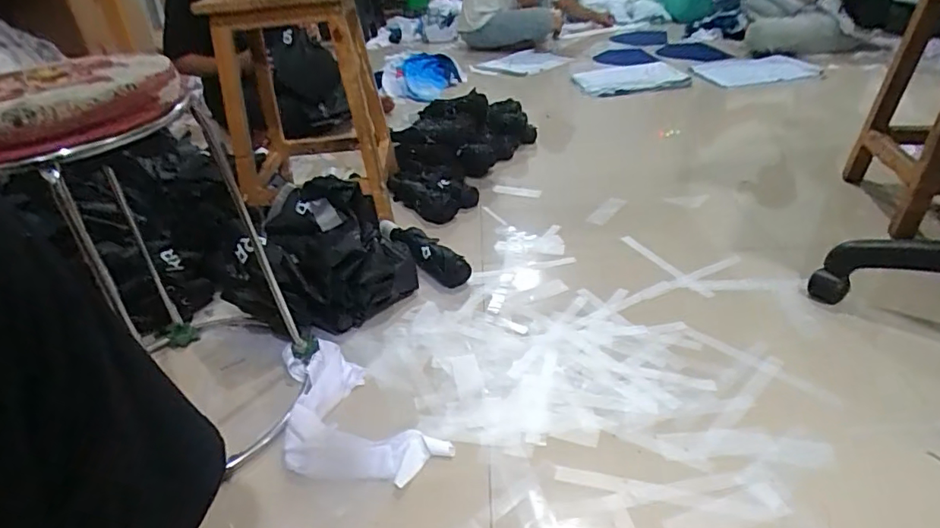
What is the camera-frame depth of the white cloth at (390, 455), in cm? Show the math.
Edges: (283, 352), (420, 470)
Real size across the line of sight ~ 26.0 cm
Apparent size = sqrt((420 - 283)**2 + (470 - 352)**2) = 181 px
Focal length ~ 540 px
Depth = focal length * real size / apparent size = 540 * 26.0 / 181 = 77.6 cm
